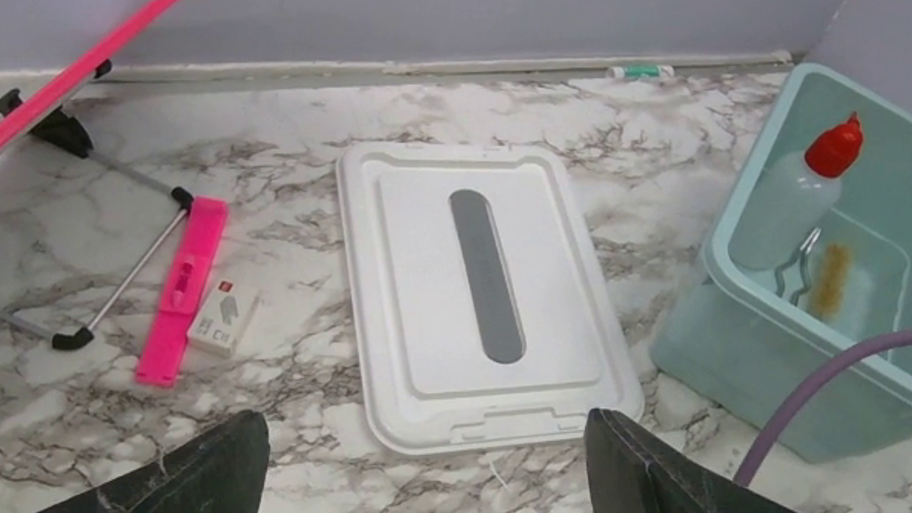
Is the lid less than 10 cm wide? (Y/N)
N
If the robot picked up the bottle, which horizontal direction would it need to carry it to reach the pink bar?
left
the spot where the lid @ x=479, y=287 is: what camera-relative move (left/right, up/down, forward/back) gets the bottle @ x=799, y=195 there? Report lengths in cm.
27 to the left, then 8 down, then 2 back
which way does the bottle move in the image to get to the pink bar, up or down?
down
